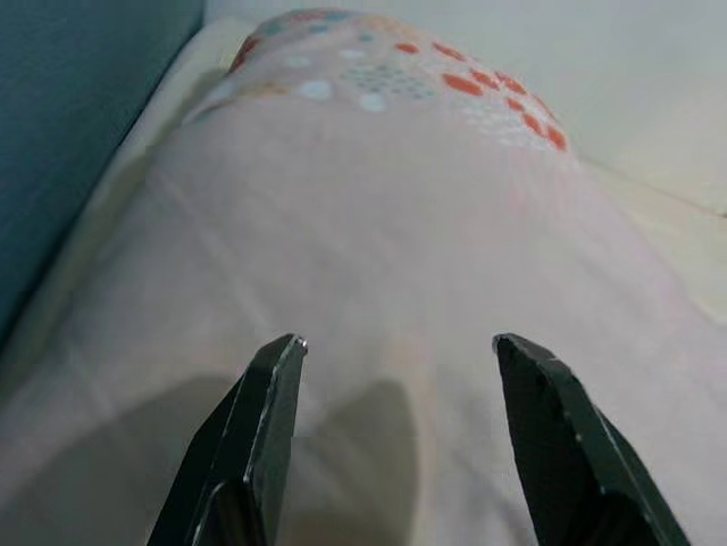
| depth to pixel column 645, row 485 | 7.0 centimetres. |
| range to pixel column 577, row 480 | 7.3 centimetres. |
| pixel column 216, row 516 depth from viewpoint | 6.6 centimetres. |
